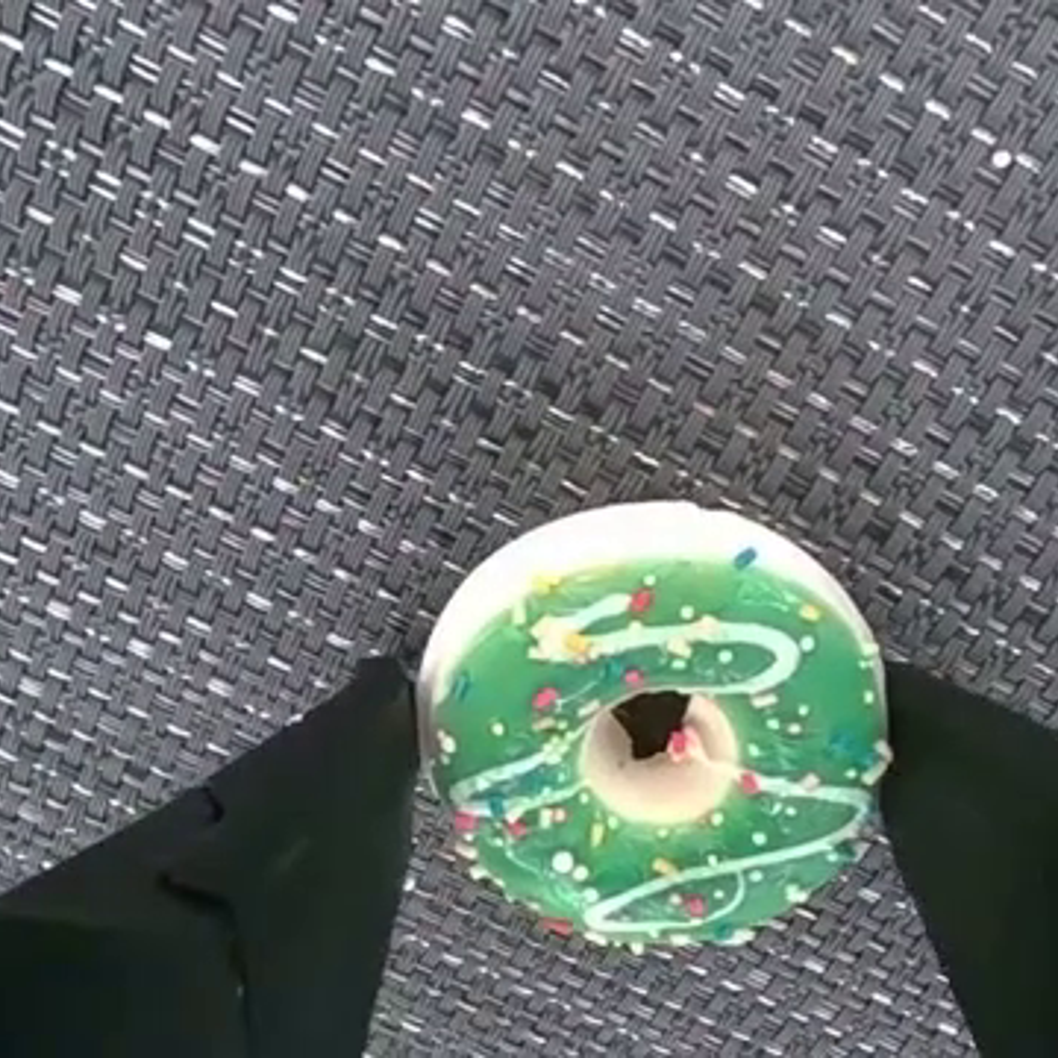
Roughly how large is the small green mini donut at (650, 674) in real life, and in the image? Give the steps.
True size ≈ 4.3 cm
Edges: (428, 749), (882, 703)
Size in the image = √((882 − 428)² + (749 − 703)²) = 456 px
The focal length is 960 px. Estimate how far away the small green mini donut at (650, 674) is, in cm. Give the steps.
Distance from the camera = focal length × true size ÷ size in the image = 960 × 4.3 ÷ 456 = 9.1 cm
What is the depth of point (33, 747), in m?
0.118
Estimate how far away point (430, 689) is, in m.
0.092
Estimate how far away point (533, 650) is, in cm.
8.6
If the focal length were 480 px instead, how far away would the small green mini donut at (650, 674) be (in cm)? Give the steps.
Distance from the camera = focal length × true size ÷ size in the image = 480 × 4.3 ÷ 456 = 4.5 cm
